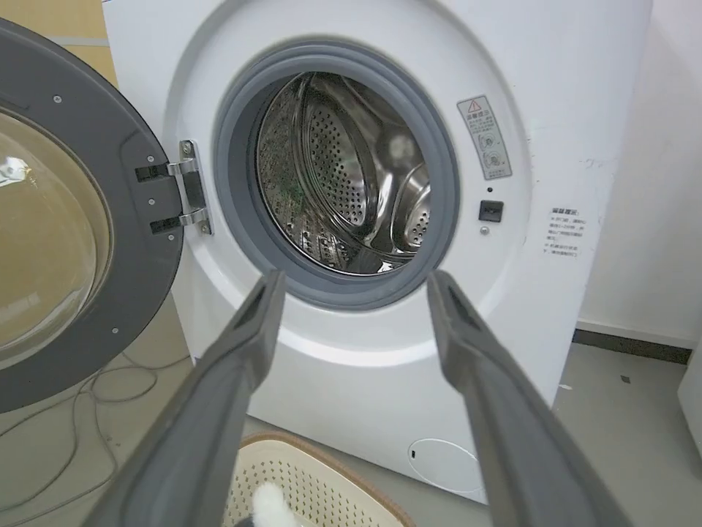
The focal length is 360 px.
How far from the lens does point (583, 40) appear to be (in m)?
0.272

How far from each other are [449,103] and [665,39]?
58.1 cm

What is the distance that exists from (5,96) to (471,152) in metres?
0.485

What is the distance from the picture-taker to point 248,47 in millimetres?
410

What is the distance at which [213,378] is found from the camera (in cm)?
7.4

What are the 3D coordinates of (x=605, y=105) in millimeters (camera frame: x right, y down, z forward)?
(204, -126, 283)

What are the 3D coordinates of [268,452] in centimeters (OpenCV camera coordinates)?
(-11.9, 27.4, 52.0)

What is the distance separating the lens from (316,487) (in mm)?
502

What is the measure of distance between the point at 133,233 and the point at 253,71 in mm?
261

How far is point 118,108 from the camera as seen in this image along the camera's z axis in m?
0.424

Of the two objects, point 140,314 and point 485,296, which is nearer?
point 485,296

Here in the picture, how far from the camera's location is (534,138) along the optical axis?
31.3 cm

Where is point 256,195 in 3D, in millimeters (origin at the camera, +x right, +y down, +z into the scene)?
(-149, -107, 565)

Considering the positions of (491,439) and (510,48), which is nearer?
(491,439)

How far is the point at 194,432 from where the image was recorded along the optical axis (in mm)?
64

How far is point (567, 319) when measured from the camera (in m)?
0.368

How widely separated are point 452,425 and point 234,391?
493 millimetres

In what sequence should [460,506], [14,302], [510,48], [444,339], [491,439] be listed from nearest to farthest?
1. [491,439]
2. [444,339]
3. [510,48]
4. [14,302]
5. [460,506]

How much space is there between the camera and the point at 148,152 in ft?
1.511

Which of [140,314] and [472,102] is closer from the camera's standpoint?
[472,102]

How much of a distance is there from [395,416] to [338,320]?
16.6 centimetres

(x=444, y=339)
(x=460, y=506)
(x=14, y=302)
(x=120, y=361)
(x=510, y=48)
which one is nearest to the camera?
(x=444, y=339)

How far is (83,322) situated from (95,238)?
0.383 ft
